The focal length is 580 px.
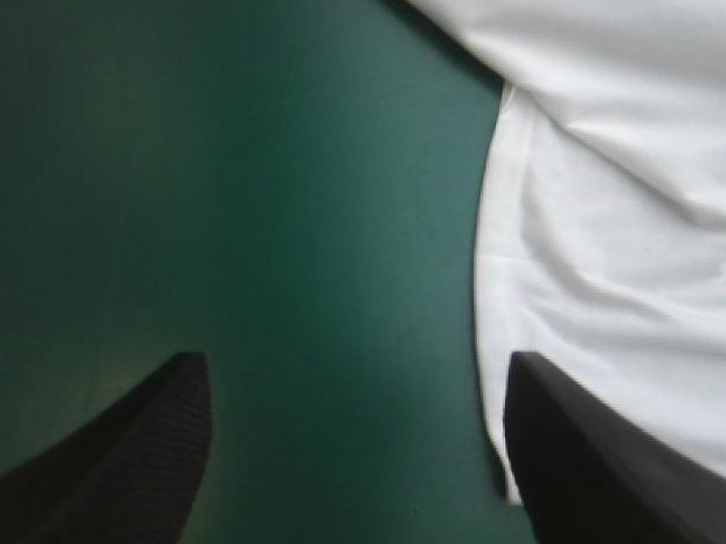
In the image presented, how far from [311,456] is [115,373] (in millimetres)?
120

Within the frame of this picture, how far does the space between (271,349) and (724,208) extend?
0.892ft

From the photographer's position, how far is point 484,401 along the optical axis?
32.3 centimetres

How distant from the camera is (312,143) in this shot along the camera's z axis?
1.162ft

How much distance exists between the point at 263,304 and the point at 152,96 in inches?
6.02

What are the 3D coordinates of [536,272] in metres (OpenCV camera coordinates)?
(0.100, 0.000, 0.336)

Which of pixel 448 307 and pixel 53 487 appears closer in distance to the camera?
pixel 53 487

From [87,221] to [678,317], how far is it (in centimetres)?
34.6

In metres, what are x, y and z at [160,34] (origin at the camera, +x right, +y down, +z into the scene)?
(-0.132, -0.155, 0.369)

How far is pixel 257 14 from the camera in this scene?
37.1 centimetres

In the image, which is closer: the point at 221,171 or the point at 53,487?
the point at 53,487

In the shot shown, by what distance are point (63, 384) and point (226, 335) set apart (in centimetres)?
9.3

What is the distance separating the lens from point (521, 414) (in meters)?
0.110

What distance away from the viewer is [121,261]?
0.341 meters

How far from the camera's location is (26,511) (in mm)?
66

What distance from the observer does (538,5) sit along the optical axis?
1.188 ft

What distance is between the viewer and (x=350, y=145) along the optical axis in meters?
0.353

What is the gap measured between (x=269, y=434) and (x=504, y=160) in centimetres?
21.0

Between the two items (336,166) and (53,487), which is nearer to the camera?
(53,487)

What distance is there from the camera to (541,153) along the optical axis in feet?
1.146

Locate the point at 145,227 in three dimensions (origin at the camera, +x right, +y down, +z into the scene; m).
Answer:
(-0.130, -0.027, 0.345)
